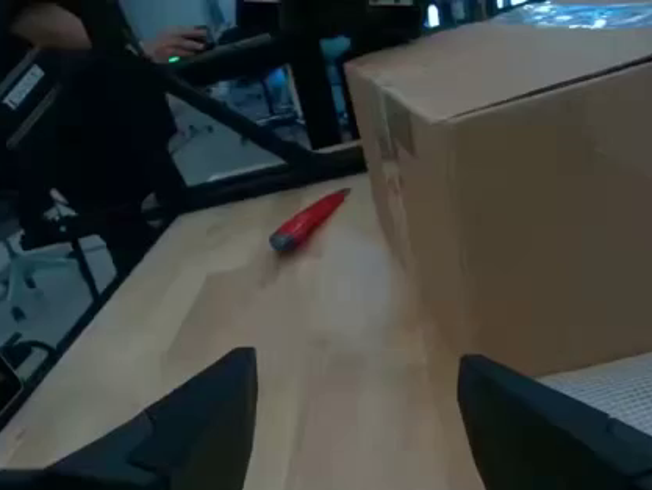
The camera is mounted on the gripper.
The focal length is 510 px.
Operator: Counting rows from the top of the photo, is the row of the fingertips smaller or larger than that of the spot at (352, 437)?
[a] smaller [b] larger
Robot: [a]
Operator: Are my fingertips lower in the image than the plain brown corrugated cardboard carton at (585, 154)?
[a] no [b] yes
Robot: [b]
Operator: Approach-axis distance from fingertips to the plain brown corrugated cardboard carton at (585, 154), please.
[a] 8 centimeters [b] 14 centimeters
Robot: [b]
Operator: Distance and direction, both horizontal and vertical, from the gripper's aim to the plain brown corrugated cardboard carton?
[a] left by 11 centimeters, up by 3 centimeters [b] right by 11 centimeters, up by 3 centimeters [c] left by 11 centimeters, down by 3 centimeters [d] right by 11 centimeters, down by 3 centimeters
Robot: [b]
